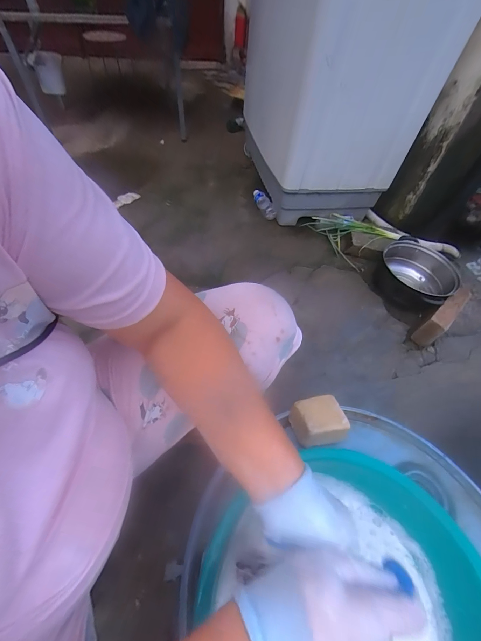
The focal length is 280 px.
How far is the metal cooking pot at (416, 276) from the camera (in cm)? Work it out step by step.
Edge pixels: (381, 255), (457, 289)
Physical span ≈ 33.9 cm
Span in pixels = √((457 − 381)² + (289 − 255)²) = 83 px
Depth = focal length × physical span ÷ span in pixels = 280 × 33.9 ÷ 83 = 114.4 cm
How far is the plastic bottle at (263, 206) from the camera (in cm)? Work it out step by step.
Edge pixels: (254, 190), (274, 219)
Physical span ≈ 17.3 cm
Span in pixels = √((274 − 254)² + (219 − 190)²) = 35 px
Depth = focal length × physical span ÷ span in pixels = 280 × 17.3 ÷ 35 = 138.4 cm
